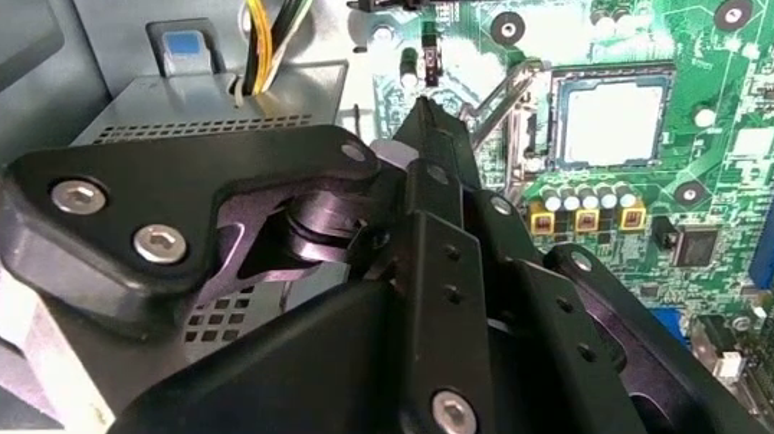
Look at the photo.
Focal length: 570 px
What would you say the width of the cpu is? 3.8 centimetres.
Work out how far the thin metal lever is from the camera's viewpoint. 21.3 centimetres.
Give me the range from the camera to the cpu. 20.9 centimetres.
